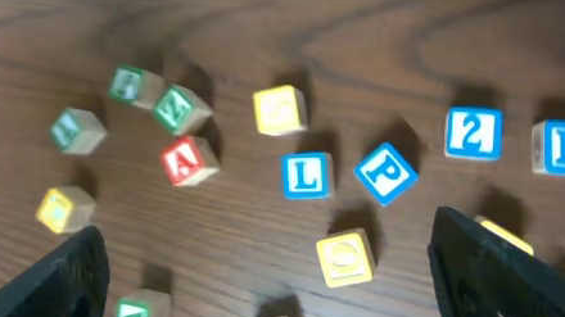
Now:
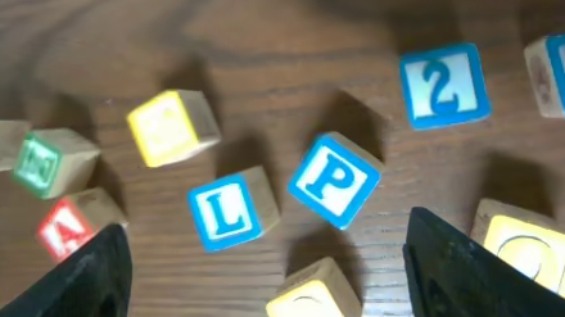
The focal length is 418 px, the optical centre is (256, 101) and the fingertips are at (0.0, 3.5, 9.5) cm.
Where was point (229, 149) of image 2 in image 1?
[310, 137]
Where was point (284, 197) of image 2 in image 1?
[343, 177]
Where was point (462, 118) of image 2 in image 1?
[480, 156]
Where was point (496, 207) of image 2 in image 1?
[487, 223]
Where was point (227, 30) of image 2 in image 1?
[333, 56]
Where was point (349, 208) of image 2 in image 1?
[391, 193]
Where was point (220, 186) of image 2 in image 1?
[307, 157]
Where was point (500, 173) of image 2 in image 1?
[494, 202]
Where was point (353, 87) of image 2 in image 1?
[411, 119]
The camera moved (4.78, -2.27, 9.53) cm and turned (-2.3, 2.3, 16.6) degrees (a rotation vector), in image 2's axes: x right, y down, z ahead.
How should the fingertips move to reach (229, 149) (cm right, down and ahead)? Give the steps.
Same point in image 1: (310, 137)
Lens distortion: small
Corrected for the turn = (310, 137) rotated by (2.3, -2.3, -16.6) degrees = (299, 106)
Shift in x = 299 - 229 = 70 px
Pixels from centre = 299 - 256 = 43 px
Depth = (focal length * move right - pixels from centre * move ahead) / shift = (418 * 4.78 - 43 * 9.53) / 70 = (1998.04 - 409.79) / 70 = 1588.25 / 70 = 22.7 cm
Right of the camera = (x - centre x) * depth / focal length = (229 - 256) * 22.7 / 418 = -1.5 cm
Down from the camera = (y - centre y) * depth / focal length = (149 - 101) * 22.7 / 418 = 2.6 cm
Offset = (right, down, depth) - fingertips = (-1.5, 2.6, 22.7) - (0.0, 3.5, 9.5) = (-1.5, -0.9, 13.2) cm
Would closing now pinch that exact spot? no
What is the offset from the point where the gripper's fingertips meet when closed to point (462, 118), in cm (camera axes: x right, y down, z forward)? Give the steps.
Same point in image 1: (480, 156)
Lens distortion: small
Corrected for the turn = (480, 156) rotated by (2.3, -2.3, -16.6) degrees = (463, 76)
Shift in y = 76 - 118 = -42 px
Pixels from centre = 76 - 101 = -25 px
Depth = (focal length * move down - pixels from centre * move ahead) / shift = (418 * (-2.27) - (-25) * 9.53) / (-42) = (-948.86 - (-238.25)) / (-42) = -710.61 / (-42) = 16.9 cm
Right of the camera = (x - centre x) * depth / focal length = (462 - 256) * 16.9 / 418 = 8.3 cm
Down from the camera = (y - centre y) * depth / focal length = (118 - 101) * 16.9 / 418 = 0.7 cm
Offset = (right, down, depth) - fingertips = (8.3, 0.7, 16.9) - (0.0, 3.5, 9.5) = (8.3, -2.8, 7.4) cm
Would closing now pinch that exact spot? no
